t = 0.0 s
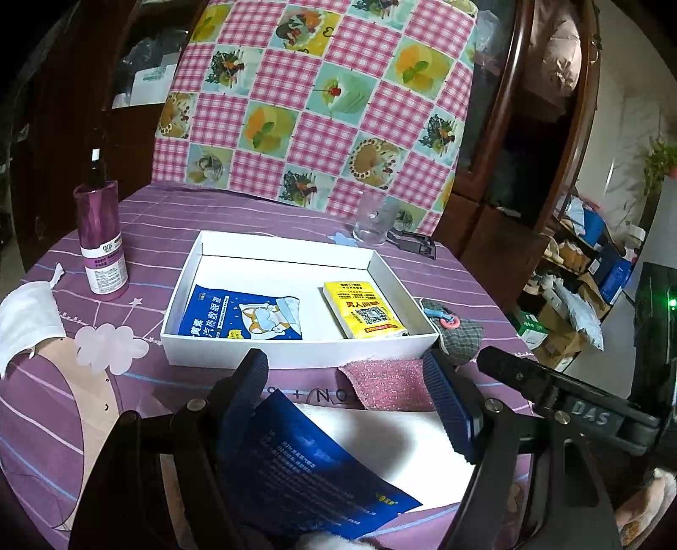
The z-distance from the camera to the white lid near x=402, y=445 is 13.1 cm.
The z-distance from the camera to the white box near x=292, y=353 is 21.3 cm.
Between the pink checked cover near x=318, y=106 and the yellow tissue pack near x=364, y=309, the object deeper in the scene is the pink checked cover.
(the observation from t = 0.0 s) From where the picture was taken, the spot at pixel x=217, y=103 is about 41.7 cm away.
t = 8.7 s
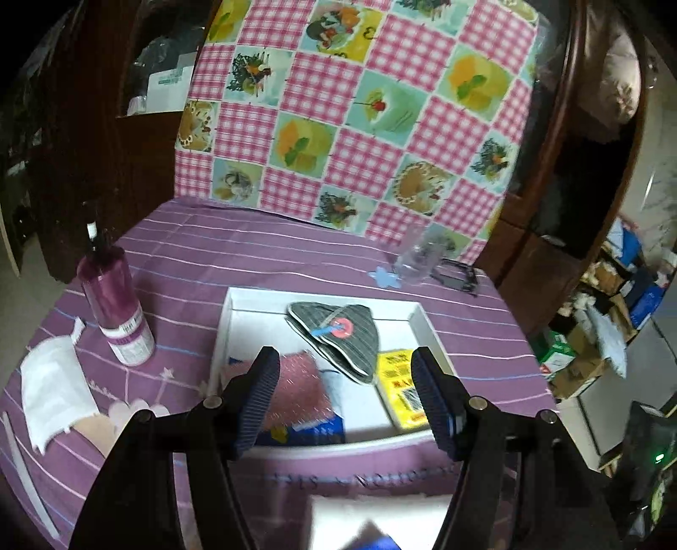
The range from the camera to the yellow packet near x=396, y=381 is 27.6 cm.
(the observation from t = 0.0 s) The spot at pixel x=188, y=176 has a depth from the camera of 51.6 cm.
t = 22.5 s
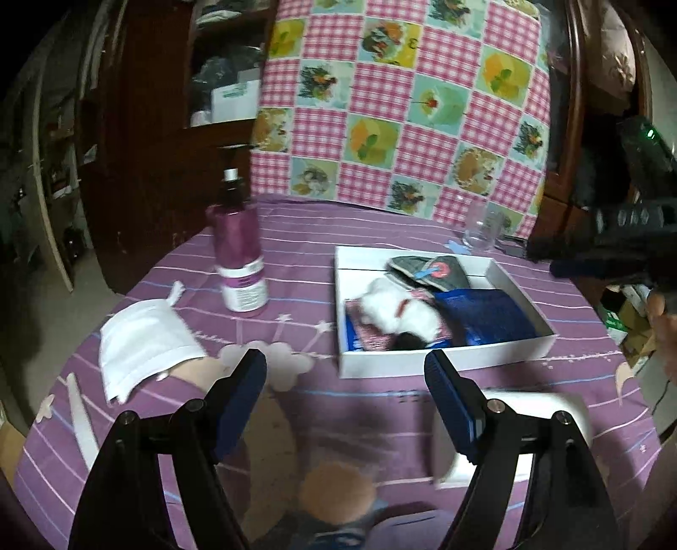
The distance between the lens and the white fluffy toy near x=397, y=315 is 23.3 cm.
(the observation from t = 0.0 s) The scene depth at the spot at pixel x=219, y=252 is 33.6 cm.
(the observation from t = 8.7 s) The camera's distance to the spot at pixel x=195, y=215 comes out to 49.6 cm.
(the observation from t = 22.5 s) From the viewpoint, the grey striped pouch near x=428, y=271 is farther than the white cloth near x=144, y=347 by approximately 11.8 cm.
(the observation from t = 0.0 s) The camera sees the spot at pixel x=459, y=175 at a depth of 60.1 cm.
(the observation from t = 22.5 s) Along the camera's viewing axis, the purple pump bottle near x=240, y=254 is 25.1 cm out.
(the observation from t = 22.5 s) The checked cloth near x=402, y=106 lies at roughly 44.7 cm from the camera.
